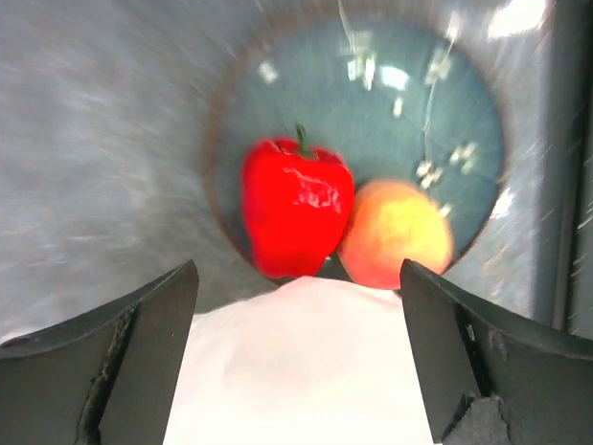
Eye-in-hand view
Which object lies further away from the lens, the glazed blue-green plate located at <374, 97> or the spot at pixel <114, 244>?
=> The spot at pixel <114, 244>.
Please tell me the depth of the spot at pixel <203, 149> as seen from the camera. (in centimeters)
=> Roughly 29.6 cm.
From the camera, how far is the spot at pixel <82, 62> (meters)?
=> Roughly 0.280 m.
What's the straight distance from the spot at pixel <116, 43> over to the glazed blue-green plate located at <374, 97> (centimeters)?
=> Roughly 19.3 cm.
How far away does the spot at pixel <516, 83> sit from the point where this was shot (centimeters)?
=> Roughly 27.3 cm.
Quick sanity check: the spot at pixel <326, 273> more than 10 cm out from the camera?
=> Yes.
